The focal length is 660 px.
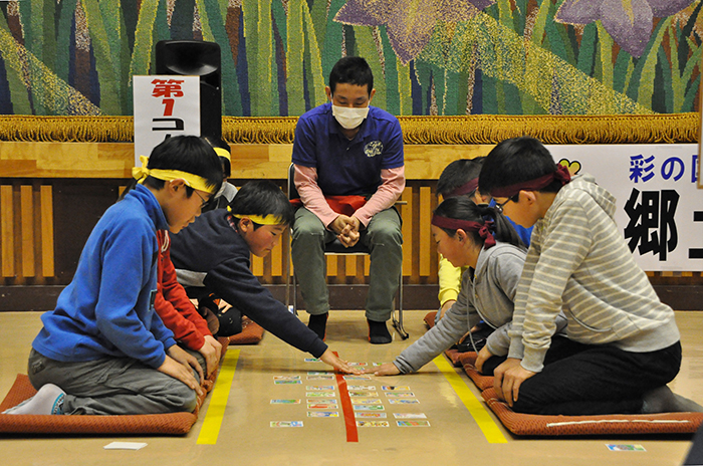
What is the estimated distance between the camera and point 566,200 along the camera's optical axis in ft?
6.31

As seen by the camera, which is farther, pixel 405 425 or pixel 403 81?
pixel 403 81

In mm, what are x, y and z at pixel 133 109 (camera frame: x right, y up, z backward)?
(-1359, 766, -4129)

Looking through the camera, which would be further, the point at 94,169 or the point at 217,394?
the point at 94,169

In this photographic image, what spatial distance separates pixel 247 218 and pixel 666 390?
1613 mm

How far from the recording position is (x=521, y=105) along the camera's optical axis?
4.28 metres

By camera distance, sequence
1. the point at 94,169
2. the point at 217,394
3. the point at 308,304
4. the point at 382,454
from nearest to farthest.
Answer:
the point at 382,454 → the point at 217,394 → the point at 308,304 → the point at 94,169

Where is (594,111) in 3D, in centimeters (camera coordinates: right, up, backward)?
(156, 78, -427)

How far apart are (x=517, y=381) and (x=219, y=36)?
3087 millimetres

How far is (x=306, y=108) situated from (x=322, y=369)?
2078 mm

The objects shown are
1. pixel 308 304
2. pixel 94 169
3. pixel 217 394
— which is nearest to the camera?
pixel 217 394

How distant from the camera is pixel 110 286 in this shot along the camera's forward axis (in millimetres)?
1847

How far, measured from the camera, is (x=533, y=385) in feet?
6.48

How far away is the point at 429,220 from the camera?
4.25 metres

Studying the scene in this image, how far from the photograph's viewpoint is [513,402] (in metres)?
2.02

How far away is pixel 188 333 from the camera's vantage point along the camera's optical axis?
2.30 meters

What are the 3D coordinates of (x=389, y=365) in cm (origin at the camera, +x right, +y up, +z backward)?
(15, -51, -257)

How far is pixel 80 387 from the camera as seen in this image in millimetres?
1940

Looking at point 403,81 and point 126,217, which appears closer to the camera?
point 126,217

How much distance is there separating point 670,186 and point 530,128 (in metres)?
0.93

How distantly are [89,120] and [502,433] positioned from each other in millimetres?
3272

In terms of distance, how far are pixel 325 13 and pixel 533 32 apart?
134 cm

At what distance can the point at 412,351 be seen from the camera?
2551 mm
